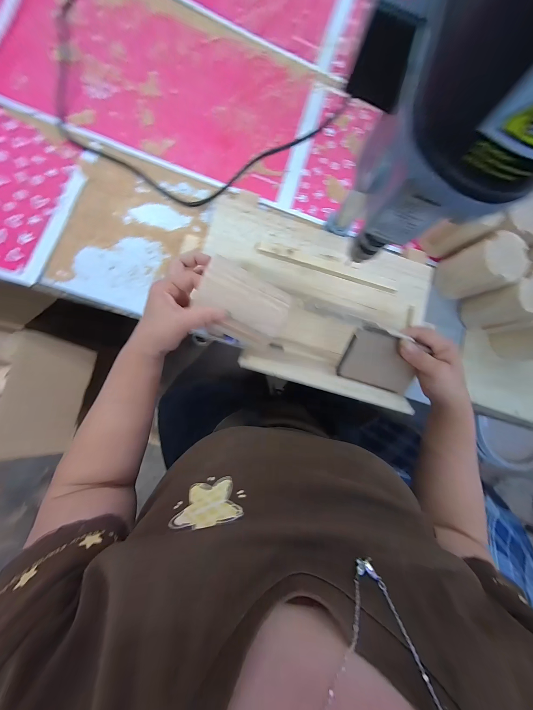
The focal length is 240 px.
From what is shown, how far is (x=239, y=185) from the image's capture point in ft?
1.40

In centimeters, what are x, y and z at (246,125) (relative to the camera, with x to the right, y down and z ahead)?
(-3.8, -43.5, 45.4)

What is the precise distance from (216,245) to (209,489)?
1.126 ft

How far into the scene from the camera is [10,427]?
0.47 meters

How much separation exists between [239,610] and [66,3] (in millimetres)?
852

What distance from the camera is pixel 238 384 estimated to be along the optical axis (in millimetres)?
497

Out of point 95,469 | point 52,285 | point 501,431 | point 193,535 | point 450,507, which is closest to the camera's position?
point 193,535

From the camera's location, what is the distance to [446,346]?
0.920ft

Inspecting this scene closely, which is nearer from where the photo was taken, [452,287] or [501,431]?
[452,287]

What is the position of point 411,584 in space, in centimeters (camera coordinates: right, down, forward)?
(9.1, 14.3, 15.0)

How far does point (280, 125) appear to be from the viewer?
1.501ft

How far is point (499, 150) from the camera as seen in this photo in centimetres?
11.1

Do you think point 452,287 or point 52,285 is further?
point 452,287

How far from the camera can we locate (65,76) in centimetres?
39.1

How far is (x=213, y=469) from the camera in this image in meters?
0.20

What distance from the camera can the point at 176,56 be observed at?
1.438 ft

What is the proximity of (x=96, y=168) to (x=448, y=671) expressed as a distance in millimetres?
661

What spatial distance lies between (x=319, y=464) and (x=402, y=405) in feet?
0.52

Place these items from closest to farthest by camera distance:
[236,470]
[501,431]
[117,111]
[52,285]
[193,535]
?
1. [193,535]
2. [236,470]
3. [52,285]
4. [117,111]
5. [501,431]

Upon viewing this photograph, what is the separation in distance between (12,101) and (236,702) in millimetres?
735

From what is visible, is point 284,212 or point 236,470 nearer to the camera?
point 236,470

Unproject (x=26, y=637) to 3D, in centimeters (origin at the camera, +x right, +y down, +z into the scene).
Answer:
(-11.2, 13.2, 11.2)

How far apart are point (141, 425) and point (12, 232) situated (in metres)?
0.37
